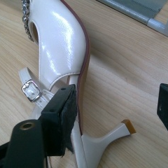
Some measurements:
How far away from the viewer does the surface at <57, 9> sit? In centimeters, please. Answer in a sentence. The surface at <57, 9> has a depth from the camera of 15 centimeters.
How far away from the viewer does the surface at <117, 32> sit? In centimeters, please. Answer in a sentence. The surface at <117, 32> has a depth from the camera of 21 centimeters.
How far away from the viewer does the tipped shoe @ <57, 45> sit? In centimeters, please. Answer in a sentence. The tipped shoe @ <57, 45> has a depth from the camera of 14 centimeters.
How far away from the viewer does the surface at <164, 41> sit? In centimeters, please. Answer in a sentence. The surface at <164, 41> has a depth from the camera of 19 centimeters.
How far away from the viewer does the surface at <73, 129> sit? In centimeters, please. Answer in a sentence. The surface at <73, 129> has a depth from the camera of 13 centimeters.
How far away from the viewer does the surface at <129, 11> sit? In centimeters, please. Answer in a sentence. The surface at <129, 11> has a depth from the camera of 21 centimeters.
